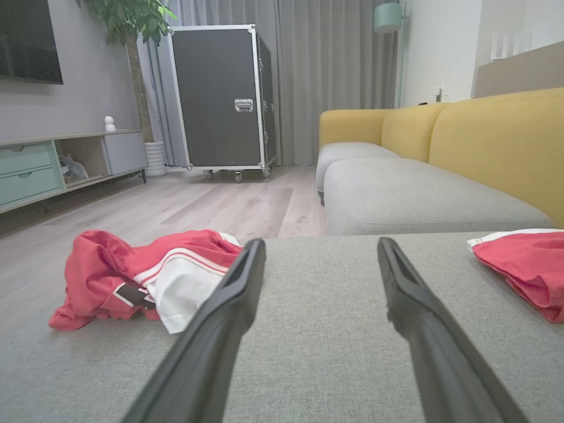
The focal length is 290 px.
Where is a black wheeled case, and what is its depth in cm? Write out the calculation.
Pixel: (220, 94)
Opposite edges: (219, 25), (226, 170)
Span in the image = √((226 − 219)² + (170 − 25)²) = 145 px
Actual span ≈ 119.3 cm
Depth = focal length × actual span ÷ span in the image = 290 × 119.3 ÷ 145 = 238.6 cm
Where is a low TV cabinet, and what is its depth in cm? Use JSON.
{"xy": [26, 170], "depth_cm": 159.0}
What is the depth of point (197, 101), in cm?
249.1
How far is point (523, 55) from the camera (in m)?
1.358
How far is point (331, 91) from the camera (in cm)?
360.2
